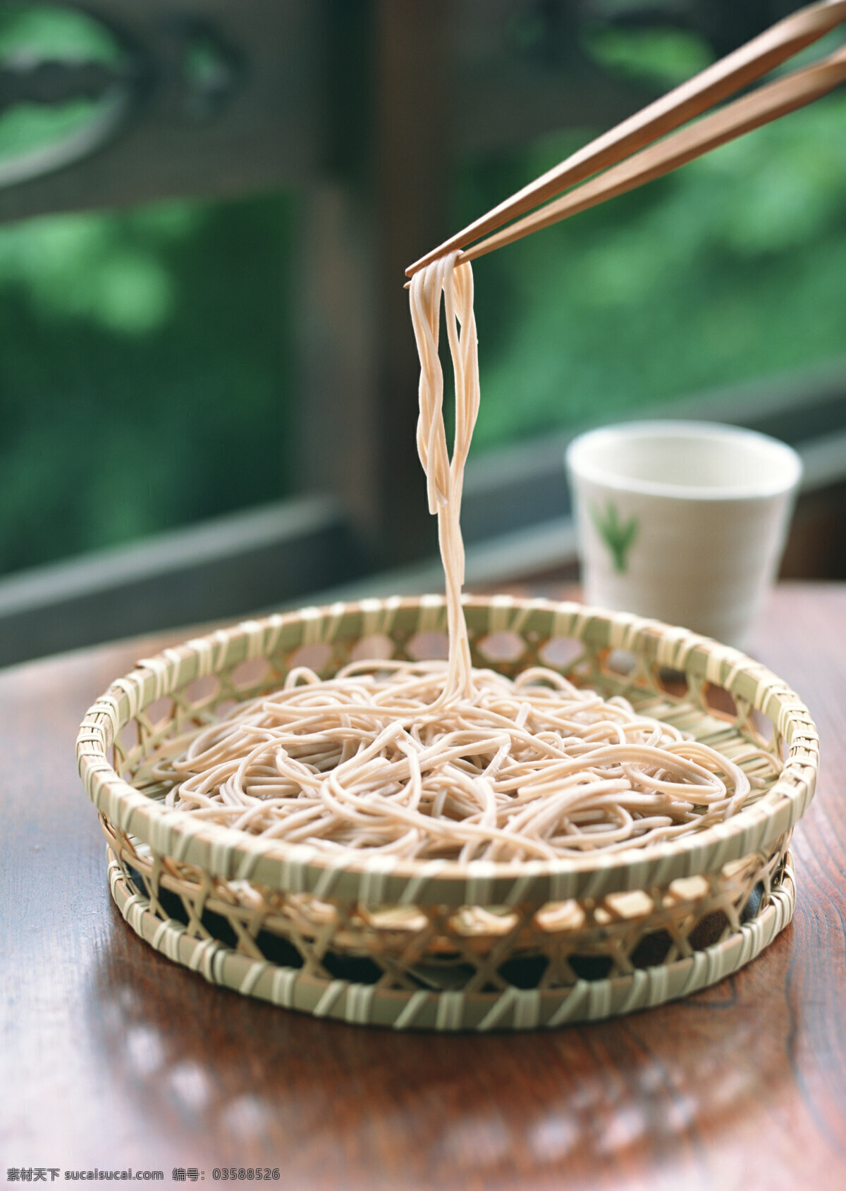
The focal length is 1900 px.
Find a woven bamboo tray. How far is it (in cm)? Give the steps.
Location: (453, 906)
Edges: (101, 823), (787, 841)
Size in the image = sqrt((787 - 101)^2 + (841 - 823)^2) = 686 px
Real size ≈ 18.4 cm
Distance from the camera = focal length * real size / size in the image = 1900 * 18.4 / 686 = 51.0 cm
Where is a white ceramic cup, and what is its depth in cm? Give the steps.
Location: (683, 519)
Edges: (569, 472), (778, 560)
Size in the image = sqrt((778 - 569)^2 + (560 - 472)^2) = 227 px
Real size ≈ 8.7 cm
Distance from the camera = focal length * real size / size in the image = 1900 * 8.7 / 227 = 72.8 cm
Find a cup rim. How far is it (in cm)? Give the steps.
Location: (684, 433)
Edges: (565, 452), (801, 469)
Size in the image = sqrt((801 - 565)^2 + (469 - 452)^2) = 237 px
Real size ≈ 9.4 cm
Distance from the camera = focal length * real size / size in the image = 1900 * 9.4 / 237 = 75.4 cm
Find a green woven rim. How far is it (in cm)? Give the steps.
Location: (445, 875)
Edges: (82, 762), (815, 756)
Size in the image = sqrt((815 - 82)^2 + (762 - 756)^2) = 733 px
Real size ≈ 20.0 cm
Distance from the camera = focal length * real size / size in the image = 1900 * 20.0 / 733 = 51.8 cm
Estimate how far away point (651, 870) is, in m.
0.485
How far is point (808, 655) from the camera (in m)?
0.744
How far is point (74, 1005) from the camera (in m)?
0.511
